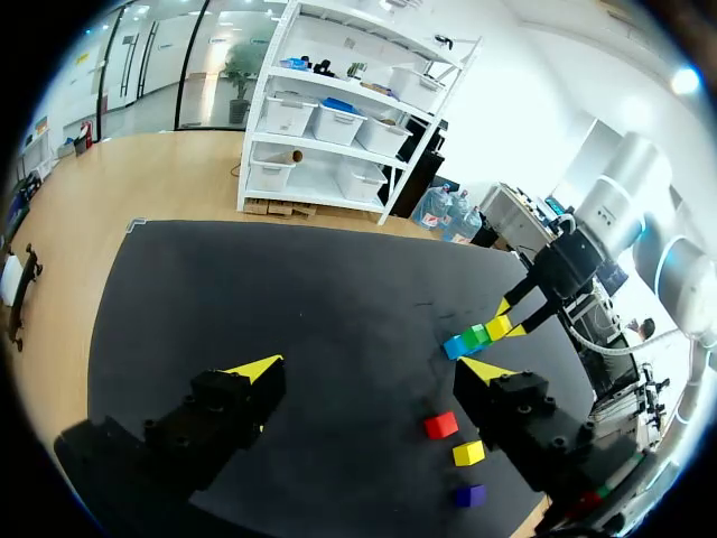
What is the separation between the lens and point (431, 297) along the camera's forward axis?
1.453ft

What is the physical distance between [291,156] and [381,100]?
631 millimetres

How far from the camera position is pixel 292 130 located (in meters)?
1.125

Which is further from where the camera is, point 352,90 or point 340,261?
point 352,90

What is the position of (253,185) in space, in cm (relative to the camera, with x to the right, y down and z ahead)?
(-74.8, -57.4, 132.5)

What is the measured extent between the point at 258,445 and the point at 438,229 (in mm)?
2269

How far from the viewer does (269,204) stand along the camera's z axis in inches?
57.29

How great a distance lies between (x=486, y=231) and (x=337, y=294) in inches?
85.18

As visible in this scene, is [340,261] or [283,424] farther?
[340,261]

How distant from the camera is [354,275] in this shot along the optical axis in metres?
0.399

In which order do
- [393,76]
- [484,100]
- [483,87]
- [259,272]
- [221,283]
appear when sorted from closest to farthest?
[221,283] → [259,272] → [393,76] → [483,87] → [484,100]

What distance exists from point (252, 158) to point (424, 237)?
1.534 m

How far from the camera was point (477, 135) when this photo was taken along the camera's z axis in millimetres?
1970

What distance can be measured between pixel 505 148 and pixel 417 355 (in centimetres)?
279.0

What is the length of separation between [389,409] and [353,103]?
6.082 ft

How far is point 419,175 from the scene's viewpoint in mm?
1787

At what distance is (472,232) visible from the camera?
2.001 metres

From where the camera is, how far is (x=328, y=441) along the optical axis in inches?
8.34

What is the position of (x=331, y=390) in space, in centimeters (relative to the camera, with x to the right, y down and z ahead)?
(-4.6, 13.9, 25.5)

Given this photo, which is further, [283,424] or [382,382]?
[382,382]

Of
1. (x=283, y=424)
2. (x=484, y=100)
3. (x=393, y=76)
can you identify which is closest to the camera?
(x=283, y=424)

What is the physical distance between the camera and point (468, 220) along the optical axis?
193.9 cm

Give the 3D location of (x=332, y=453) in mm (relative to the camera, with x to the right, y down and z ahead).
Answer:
(-41, 197, 202)
